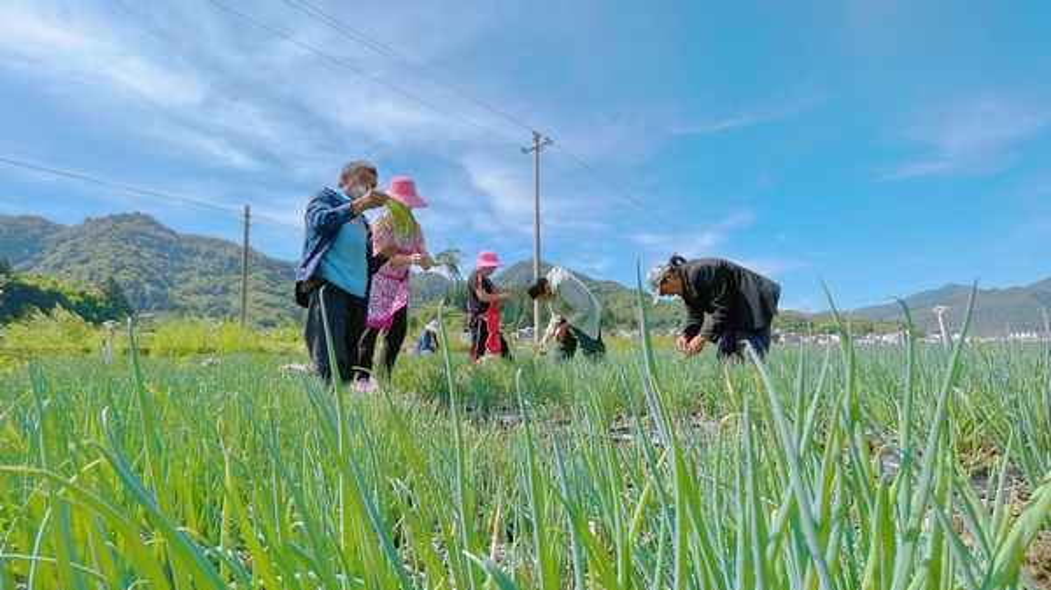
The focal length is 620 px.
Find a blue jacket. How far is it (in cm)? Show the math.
Pixel: (323, 238)
Endpoints: (307, 305), (338, 193)
Size in the image = √((338 − 307)² + (305 − 193)²) = 116 px
True size ≈ 72.7 cm
Distance from the camera = focal length × true size ÷ size in the image = 620 × 72.7 ÷ 116 = 388.6 cm
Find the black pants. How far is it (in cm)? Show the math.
Pixel: (340, 330)
Endpoints: (333, 286), (340, 379)
Size in the image = √((340 − 333)² + (379 − 286)²) = 93 px
True size ≈ 59.9 cm
Distance from the camera = focal length × true size ÷ size in the image = 620 × 59.9 ÷ 93 = 399.3 cm
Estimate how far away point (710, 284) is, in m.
5.443
